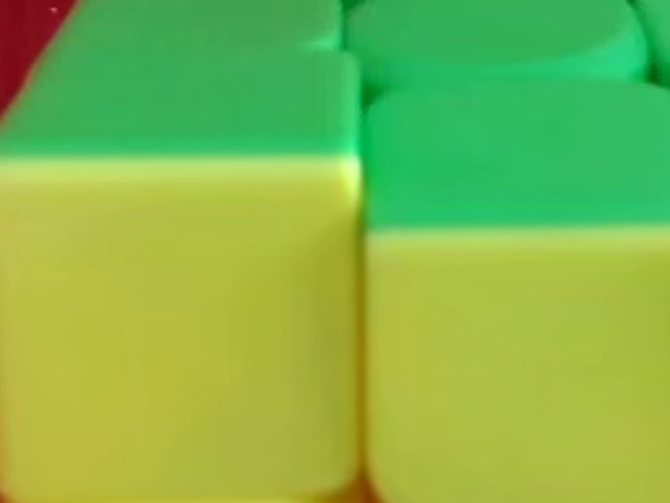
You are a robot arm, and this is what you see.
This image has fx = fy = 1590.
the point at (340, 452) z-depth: 0.08 m.
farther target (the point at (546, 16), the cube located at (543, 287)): The point at (546, 16).
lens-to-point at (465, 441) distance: 0.07 m.
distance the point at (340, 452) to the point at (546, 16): 0.03 m.
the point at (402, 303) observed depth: 0.07 m.
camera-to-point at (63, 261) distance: 0.07 m.
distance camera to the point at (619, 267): 0.07 m.
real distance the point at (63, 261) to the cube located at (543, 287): 0.02 m.
